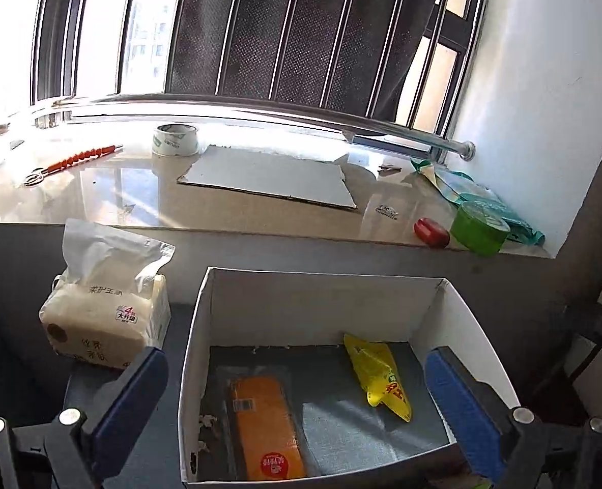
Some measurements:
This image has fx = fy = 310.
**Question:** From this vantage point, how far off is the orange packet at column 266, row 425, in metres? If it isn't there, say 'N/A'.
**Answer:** approximately 0.27 metres

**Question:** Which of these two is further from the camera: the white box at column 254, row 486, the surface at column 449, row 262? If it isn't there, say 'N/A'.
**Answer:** the surface at column 449, row 262

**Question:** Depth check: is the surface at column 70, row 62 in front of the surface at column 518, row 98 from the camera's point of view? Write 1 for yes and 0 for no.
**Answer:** 1

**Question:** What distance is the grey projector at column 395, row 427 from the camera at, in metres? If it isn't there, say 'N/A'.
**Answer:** N/A

